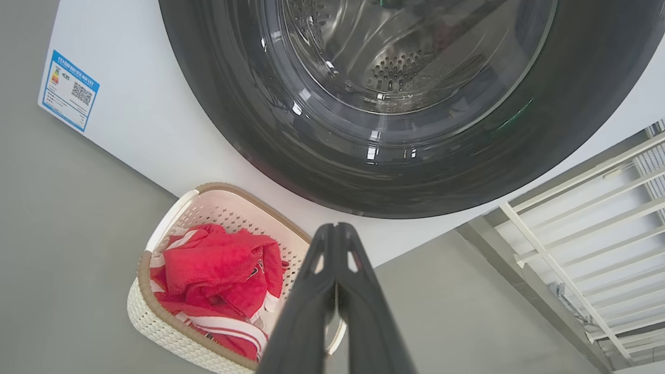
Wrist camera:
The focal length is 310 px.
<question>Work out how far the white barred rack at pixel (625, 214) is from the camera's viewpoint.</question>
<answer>Its depth is about 1.451 meters.</answer>
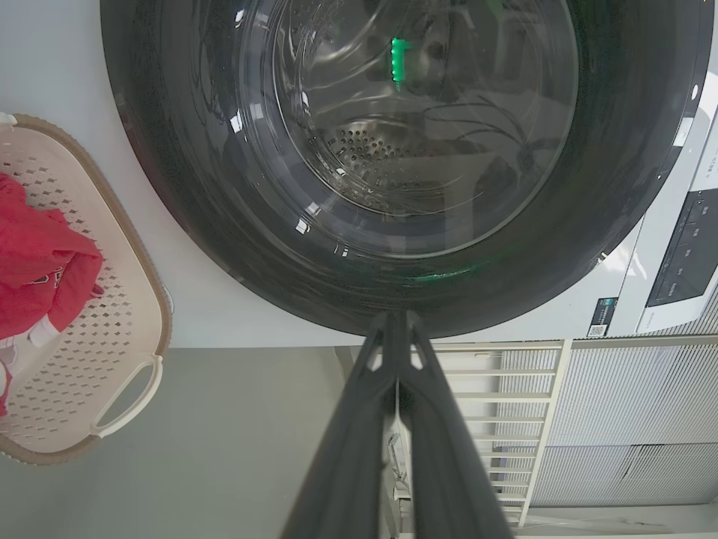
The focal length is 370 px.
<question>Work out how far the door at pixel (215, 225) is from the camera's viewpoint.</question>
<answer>Its depth is about 0.398 meters.</answer>
